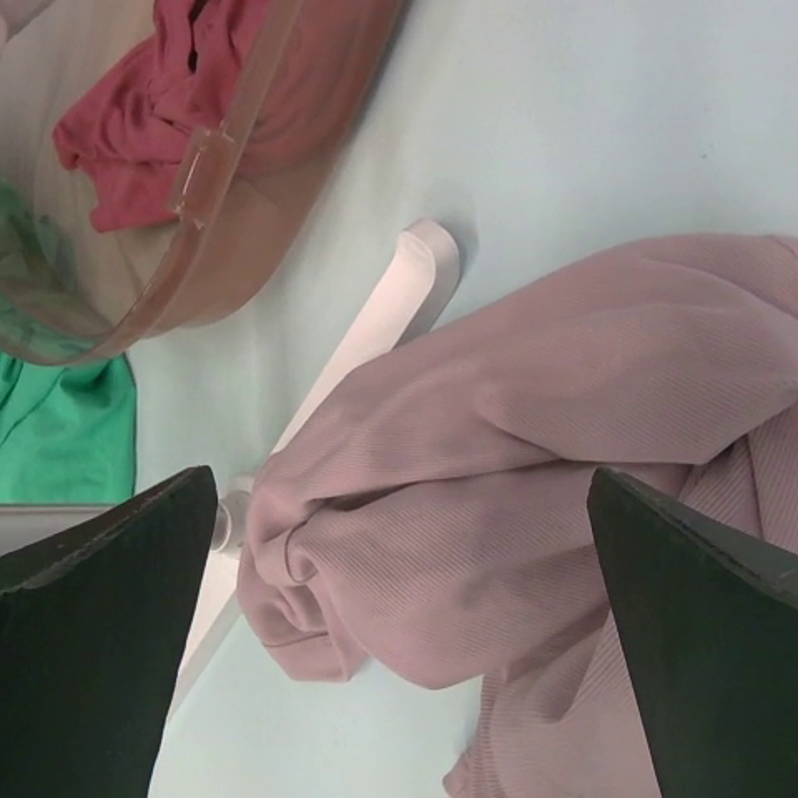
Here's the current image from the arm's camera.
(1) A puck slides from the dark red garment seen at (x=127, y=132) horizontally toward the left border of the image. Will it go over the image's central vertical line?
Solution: no
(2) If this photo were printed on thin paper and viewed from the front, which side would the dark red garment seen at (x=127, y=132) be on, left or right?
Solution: left
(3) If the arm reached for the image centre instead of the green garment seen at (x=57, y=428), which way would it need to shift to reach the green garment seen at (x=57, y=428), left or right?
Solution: left
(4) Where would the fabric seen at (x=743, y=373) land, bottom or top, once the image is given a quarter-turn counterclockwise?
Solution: top
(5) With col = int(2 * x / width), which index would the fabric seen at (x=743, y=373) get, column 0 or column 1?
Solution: column 1
